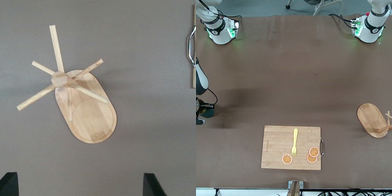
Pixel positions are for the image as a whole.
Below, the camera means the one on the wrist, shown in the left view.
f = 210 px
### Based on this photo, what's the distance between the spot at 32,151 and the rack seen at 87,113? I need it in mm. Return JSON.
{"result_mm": 197}

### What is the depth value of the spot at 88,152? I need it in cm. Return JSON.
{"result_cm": 62.4}

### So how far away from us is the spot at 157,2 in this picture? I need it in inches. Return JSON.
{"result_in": 24.1}

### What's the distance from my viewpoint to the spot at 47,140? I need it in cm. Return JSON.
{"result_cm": 61.7}

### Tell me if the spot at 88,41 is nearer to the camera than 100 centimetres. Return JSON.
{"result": true}

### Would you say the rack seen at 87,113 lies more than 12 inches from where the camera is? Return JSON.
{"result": true}

